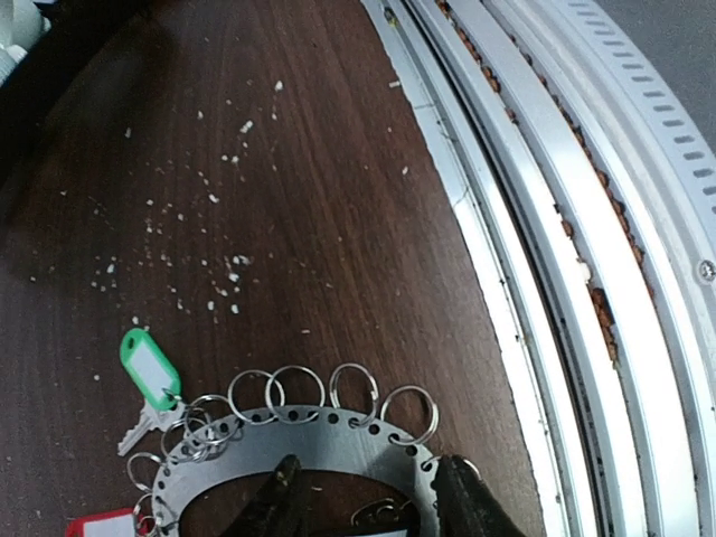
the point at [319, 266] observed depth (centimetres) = 16
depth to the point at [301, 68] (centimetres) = 20
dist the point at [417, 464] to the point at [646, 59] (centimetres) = 26
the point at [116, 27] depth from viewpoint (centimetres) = 23
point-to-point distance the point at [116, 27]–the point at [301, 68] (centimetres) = 21
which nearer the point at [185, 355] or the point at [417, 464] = point at [417, 464]
